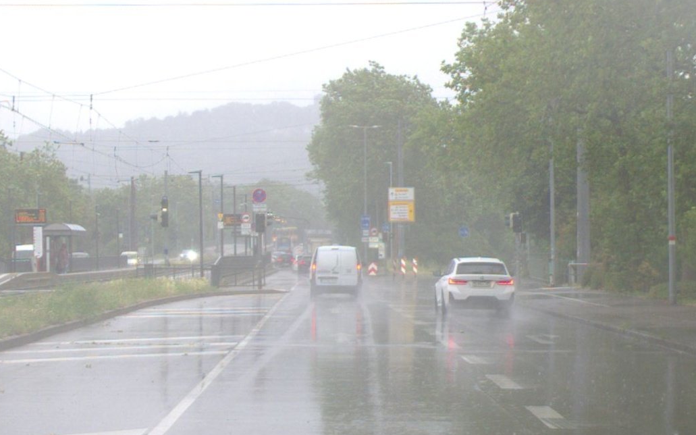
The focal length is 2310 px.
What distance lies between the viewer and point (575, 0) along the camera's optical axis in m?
18.6

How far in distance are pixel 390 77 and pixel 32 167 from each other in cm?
301

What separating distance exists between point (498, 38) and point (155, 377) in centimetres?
389

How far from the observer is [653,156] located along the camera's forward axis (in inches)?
732

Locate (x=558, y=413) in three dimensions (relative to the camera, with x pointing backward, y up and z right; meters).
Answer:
(-18.40, -1.55, 1.68)

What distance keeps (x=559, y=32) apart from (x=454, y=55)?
87 cm

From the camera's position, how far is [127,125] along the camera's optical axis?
1859 centimetres

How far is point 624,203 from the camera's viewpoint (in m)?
18.6

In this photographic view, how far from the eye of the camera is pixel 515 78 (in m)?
18.7

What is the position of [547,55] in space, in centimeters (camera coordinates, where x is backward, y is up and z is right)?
(-1863, 130, 161)

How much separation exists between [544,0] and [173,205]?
11.2 ft

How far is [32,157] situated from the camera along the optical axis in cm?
1852

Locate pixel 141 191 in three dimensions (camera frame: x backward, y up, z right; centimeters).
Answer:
(-1881, 21, -168)

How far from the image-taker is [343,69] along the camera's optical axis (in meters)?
18.6

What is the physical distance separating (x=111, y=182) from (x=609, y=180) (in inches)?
157

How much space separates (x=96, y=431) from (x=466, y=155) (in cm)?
385

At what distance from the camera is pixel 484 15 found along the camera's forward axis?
61.2 ft

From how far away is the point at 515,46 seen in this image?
18638 mm
